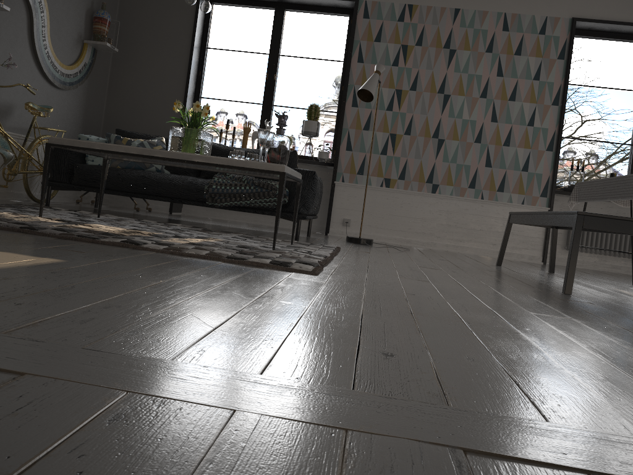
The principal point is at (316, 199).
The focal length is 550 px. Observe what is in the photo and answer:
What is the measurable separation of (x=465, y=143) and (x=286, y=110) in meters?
32.3

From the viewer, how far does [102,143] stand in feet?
10.6

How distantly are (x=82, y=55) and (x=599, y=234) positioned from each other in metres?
5.79

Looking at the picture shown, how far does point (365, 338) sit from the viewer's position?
1.31 meters

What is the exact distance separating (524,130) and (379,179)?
1.62m

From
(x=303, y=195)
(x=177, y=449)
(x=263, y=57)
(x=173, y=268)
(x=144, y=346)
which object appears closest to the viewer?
(x=177, y=449)

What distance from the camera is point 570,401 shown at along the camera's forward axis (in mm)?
1000

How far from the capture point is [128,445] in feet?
2.04

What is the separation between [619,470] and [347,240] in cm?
442

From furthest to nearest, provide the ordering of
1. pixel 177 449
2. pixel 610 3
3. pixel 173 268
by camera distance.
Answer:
pixel 610 3, pixel 173 268, pixel 177 449

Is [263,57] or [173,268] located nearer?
[173,268]

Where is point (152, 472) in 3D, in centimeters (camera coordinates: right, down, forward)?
(-17, 28, 57)

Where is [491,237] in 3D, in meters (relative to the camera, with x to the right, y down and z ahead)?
(1.86, 0.40, 5.83)

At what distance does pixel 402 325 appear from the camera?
1.54m

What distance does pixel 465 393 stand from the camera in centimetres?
98

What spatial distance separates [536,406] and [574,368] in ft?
1.32

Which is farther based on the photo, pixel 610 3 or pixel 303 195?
pixel 610 3

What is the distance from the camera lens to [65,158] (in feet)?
15.1

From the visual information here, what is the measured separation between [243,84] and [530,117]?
33.7 metres

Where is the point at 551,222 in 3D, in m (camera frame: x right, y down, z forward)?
(1.47, 0.14, 3.43)

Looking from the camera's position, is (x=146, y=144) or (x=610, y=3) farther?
(x=610, y=3)

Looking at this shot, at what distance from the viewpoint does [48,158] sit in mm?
3241

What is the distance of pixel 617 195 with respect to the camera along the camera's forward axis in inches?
151
